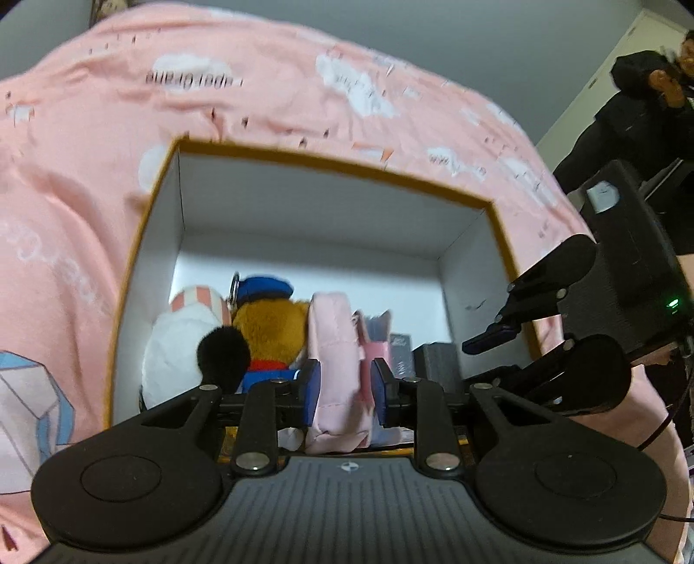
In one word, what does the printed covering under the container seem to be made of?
Fabric

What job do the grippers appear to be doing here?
They seem to be packing items into a box or taking them out.

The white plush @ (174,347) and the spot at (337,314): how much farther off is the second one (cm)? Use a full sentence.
The difference in camera distance, the spot at (337,314) minus the white plush @ (174,347), is 5.2cm.

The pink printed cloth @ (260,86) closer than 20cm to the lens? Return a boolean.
False

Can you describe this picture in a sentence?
A black gripper faces an open white box holding plush toys, a pink pouch and a few small dark items, set on a pink printed cloth, while another black gripper reaches in from the right.

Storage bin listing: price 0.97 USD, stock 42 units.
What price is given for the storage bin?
0.97 USD

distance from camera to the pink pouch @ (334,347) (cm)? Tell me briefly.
The pink pouch @ (334,347) appears at a camera distance of 19.9cm.

